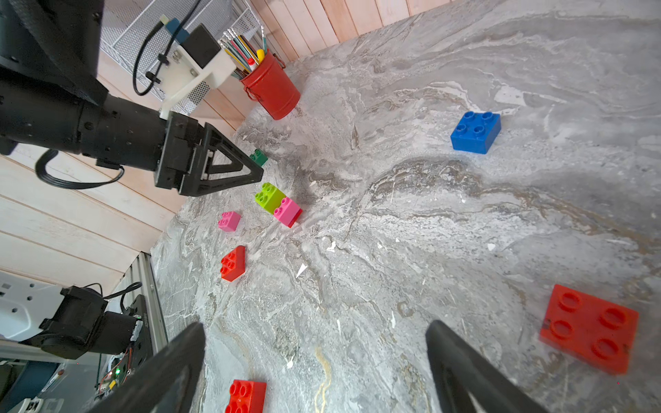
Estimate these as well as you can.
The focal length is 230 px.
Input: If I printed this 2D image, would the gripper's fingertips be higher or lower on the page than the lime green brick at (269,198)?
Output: Lower.
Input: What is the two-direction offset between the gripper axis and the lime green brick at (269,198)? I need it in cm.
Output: 6.9 cm to the left, 4.9 cm down.
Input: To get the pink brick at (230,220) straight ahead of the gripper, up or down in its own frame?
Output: Down.
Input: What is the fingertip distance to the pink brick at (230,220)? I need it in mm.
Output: 386 mm.
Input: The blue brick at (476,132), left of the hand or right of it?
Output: Right.
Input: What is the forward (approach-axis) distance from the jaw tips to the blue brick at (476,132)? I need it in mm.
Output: 167 mm.
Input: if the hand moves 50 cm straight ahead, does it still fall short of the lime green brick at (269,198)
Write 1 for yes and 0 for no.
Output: 0
